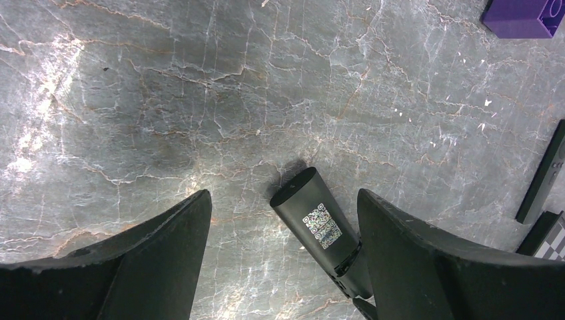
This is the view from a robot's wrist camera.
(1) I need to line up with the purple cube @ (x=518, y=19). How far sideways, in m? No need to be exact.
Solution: 0.17 meters right
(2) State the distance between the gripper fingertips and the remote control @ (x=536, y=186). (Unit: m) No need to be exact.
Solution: 0.42 meters
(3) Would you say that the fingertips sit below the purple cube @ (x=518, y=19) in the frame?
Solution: yes
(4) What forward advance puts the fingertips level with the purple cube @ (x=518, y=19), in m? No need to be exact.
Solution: 0.13 meters
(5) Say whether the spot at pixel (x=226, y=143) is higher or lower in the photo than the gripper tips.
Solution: higher
